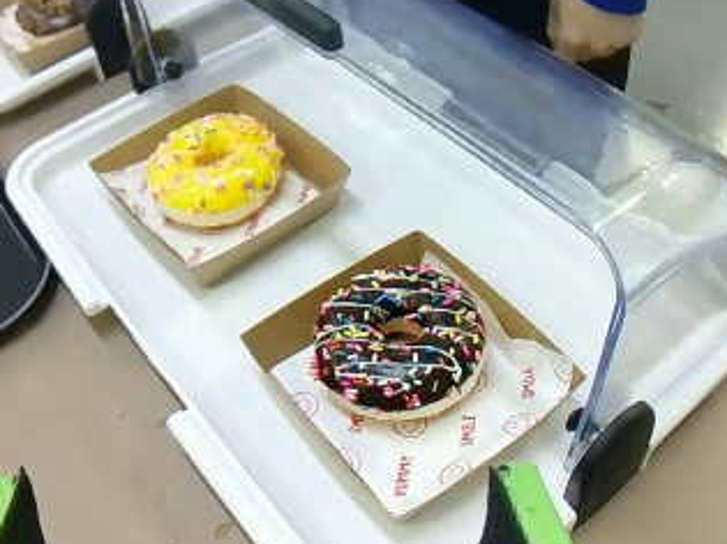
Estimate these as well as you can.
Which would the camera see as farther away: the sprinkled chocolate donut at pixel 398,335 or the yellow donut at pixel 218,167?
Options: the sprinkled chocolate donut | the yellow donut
the yellow donut
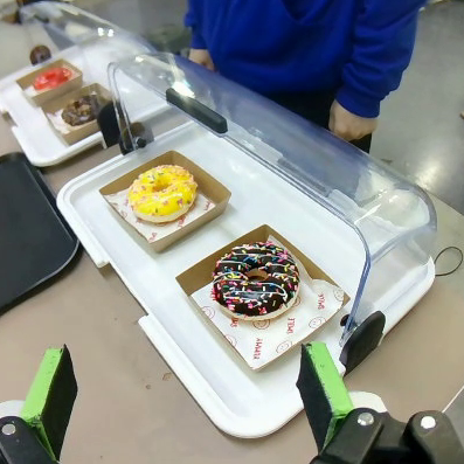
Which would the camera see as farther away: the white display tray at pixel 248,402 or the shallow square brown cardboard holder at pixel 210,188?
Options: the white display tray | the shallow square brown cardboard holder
the shallow square brown cardboard holder
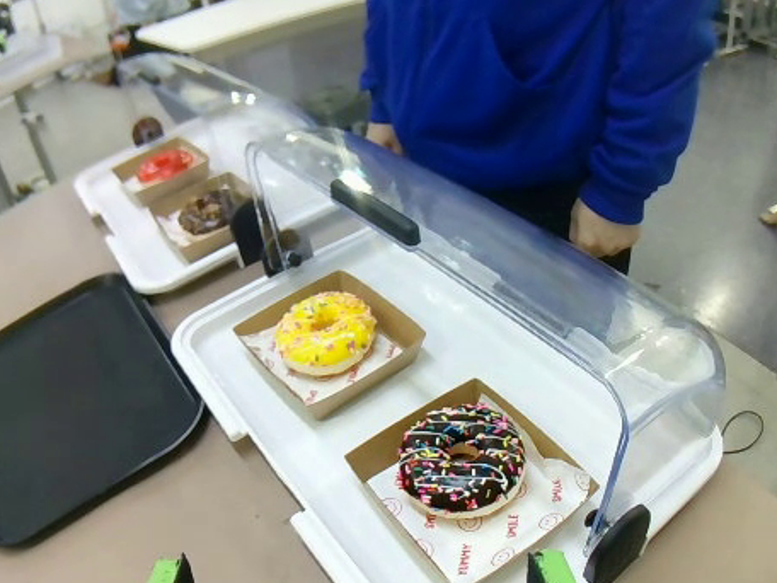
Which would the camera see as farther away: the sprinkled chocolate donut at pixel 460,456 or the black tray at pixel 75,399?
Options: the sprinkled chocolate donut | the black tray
the black tray
